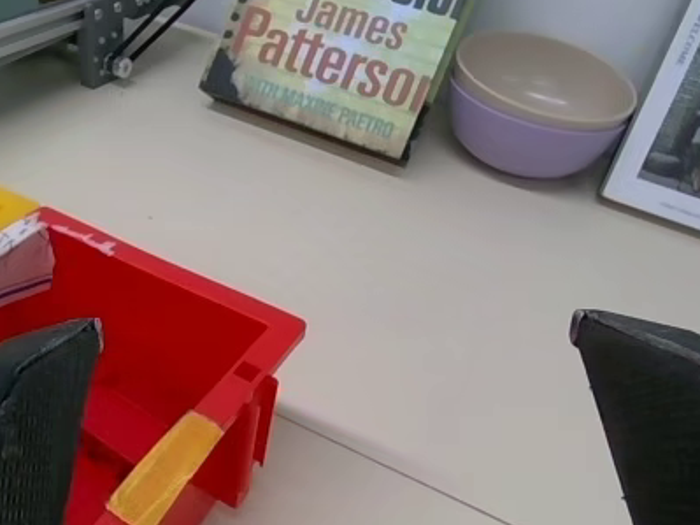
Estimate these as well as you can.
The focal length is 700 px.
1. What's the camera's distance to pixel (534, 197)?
about 54.7 centimetres
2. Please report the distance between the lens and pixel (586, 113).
about 58.2 centimetres
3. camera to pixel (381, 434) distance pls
about 32.2 centimetres
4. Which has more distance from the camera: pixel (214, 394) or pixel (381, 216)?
pixel (381, 216)
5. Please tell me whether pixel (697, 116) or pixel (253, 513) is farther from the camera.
pixel (697, 116)
